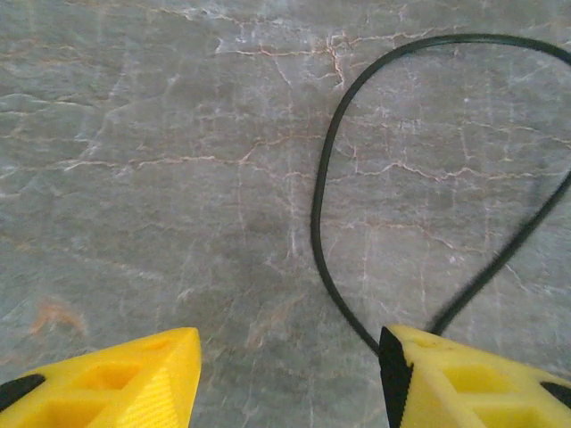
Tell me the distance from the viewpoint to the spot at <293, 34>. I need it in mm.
136 millimetres.
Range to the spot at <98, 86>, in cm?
13.1 centimetres.
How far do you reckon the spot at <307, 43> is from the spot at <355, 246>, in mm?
80 millimetres.
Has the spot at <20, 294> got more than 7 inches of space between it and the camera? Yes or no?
No.
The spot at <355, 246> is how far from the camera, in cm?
13.0 centimetres.
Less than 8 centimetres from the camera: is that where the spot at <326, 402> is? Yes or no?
No.
